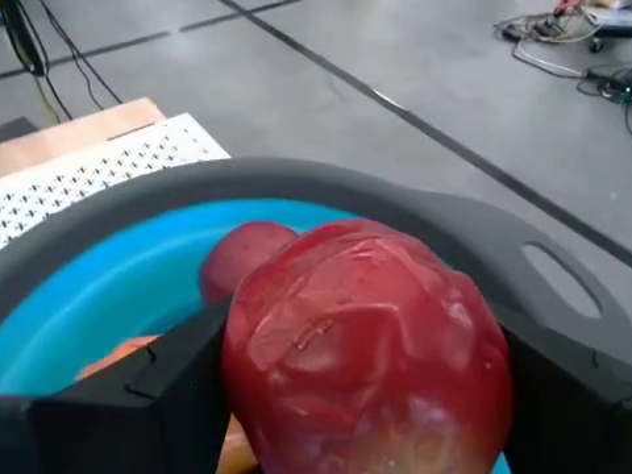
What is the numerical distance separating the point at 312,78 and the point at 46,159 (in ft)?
7.165

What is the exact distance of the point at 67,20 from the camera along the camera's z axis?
2.773 meters

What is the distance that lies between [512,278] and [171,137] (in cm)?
27.0

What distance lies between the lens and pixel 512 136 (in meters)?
2.036

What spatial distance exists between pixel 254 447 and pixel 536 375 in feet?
0.171

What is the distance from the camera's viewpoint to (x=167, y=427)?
2.46 inches

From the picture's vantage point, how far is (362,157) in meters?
1.903

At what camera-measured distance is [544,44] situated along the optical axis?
8.821 feet

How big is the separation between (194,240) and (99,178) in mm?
154

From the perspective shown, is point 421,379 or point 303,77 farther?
point 303,77

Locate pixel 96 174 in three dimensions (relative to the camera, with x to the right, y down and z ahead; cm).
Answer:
(-15.1, -4.3, 29.4)

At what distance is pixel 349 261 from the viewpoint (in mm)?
82

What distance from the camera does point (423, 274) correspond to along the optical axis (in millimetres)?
80

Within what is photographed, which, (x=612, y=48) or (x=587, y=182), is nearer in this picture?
(x=587, y=182)

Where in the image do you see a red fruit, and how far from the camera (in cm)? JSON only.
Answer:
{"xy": [362, 344], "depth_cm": 7.1}

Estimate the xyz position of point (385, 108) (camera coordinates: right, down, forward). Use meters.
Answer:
(0.348, -0.646, 2.162)

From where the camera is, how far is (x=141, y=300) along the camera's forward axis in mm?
167

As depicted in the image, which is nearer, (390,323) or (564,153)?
(390,323)
